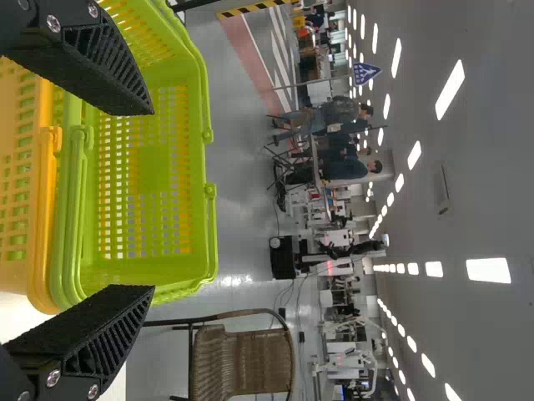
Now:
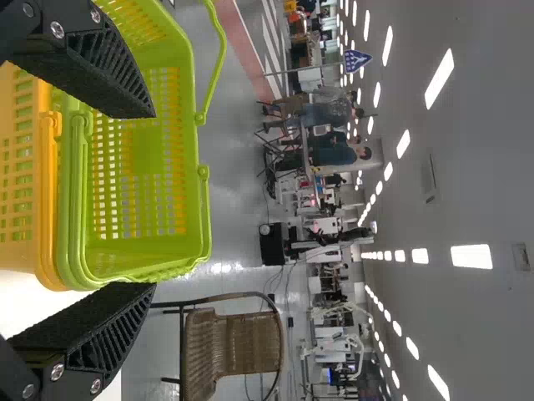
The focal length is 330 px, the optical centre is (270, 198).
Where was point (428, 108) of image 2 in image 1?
[439, 119]
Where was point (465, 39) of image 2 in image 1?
[476, 50]
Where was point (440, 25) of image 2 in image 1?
[449, 37]
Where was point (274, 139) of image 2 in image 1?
[284, 152]
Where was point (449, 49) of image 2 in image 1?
[459, 61]
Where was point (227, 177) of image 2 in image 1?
[237, 191]
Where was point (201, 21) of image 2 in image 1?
[211, 38]
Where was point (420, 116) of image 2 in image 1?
[431, 128]
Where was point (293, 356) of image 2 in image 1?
[304, 372]
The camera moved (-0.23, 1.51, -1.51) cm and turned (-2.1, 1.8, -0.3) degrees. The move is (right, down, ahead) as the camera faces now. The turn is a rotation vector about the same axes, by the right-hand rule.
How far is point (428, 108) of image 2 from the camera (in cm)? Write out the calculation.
Match in image 1: (439, 119)
Lens distortion: small
Without the rotation = (439, 119) rotated by (2.1, -1.8, 0.3) degrees = (428, 108)
Parallax in x = 428 − 428 = 0 px, too small to triangulate
Depth by eye ≈ 499.2 cm
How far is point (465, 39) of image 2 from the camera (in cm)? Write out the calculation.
Match in image 1: (476, 50)
Lens distortion: small
Without the rotation = (476, 50) rotated by (2.1, -1.8, 0.3) degrees = (466, 39)
Parallax in x = 466 − 465 = 1 px, too small to triangulate
Depth by eye ≈ 361.4 cm
